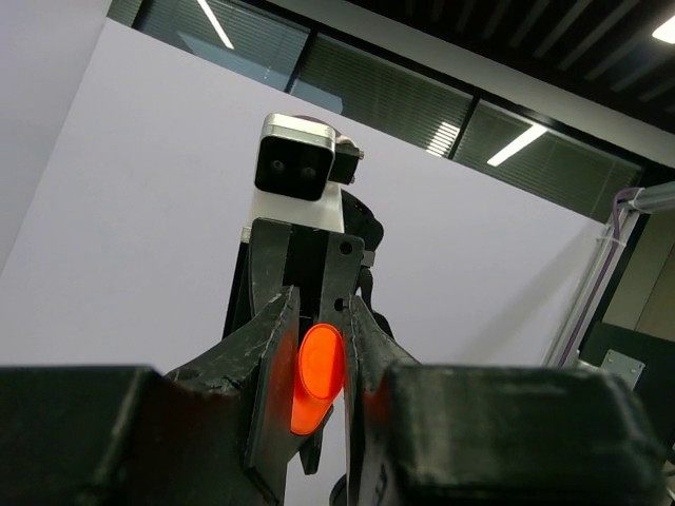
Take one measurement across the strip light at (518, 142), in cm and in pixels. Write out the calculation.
Actual span ≈ 46.9 cm
Edge pixels: (489, 163), (542, 127)
Span in pixels = sqrt((542 - 489)^2 + (163 - 127)^2) = 64 px
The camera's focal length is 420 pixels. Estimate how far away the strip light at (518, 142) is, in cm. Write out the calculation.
Distance from the camera = focal length * actual span / span in pixels = 420 * 46.9 / 64 = 307.8 cm
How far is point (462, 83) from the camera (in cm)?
305.5
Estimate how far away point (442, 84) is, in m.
3.068
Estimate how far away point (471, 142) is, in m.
3.021
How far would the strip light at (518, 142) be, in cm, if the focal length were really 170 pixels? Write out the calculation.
Distance from the camera = focal length * actual span / span in pixels = 170 * 46.9 / 64 = 124.6 cm
